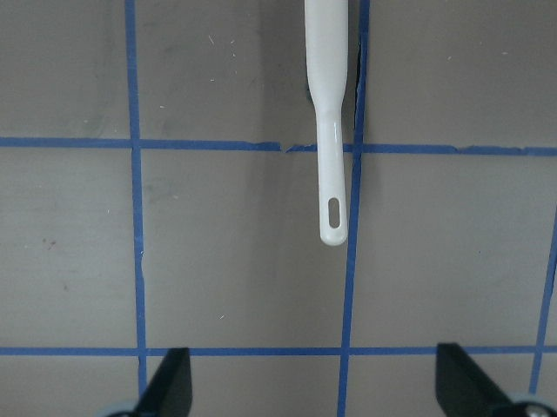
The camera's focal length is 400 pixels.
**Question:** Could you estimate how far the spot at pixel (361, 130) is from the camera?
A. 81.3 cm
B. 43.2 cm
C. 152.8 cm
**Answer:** B

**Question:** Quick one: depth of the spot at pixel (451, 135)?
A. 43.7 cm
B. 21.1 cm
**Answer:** A

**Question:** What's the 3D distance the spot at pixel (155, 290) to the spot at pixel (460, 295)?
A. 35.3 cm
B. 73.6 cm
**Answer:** A

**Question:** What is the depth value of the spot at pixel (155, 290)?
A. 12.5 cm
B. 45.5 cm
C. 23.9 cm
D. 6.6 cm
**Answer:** B

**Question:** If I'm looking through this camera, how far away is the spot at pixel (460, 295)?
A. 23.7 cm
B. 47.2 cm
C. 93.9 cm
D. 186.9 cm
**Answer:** B

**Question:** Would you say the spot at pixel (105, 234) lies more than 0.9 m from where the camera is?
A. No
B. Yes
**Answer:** A

